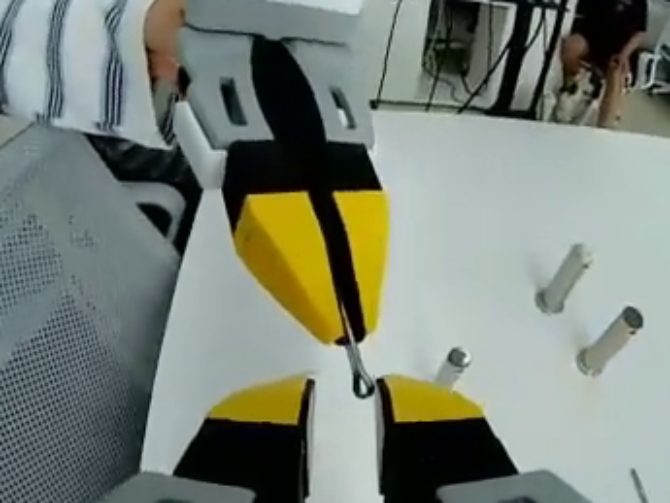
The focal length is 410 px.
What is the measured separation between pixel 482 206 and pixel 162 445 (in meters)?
0.349

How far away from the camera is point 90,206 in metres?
0.257

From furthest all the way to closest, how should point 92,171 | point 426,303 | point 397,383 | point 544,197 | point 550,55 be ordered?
point 550,55, point 544,197, point 426,303, point 92,171, point 397,383

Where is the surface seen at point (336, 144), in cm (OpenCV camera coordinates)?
(0.1, -3.8, 14.5)

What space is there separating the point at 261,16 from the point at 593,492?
1.106 feet

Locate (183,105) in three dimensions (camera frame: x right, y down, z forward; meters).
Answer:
(-0.053, -0.050, 0.130)

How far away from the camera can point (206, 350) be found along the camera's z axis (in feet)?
0.898

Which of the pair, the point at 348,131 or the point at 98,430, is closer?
the point at 348,131

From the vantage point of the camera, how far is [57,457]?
0.630 ft

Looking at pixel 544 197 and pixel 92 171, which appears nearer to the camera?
pixel 92 171

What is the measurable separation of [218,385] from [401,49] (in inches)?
74.16

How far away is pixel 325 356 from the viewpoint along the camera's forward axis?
27.9cm

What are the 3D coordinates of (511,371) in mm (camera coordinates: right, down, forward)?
(128, 91, 273)

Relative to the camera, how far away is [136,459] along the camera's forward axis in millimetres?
249

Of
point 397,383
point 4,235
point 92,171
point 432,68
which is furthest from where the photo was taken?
point 432,68

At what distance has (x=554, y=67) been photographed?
1.828m

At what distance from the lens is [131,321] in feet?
0.918

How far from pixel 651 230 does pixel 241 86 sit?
0.478 m

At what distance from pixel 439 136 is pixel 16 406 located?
19.56 inches

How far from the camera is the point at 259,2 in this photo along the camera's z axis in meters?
0.137

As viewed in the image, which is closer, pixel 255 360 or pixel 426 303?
pixel 255 360

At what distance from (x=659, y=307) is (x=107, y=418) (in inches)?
18.71

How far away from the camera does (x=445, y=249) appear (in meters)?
0.352
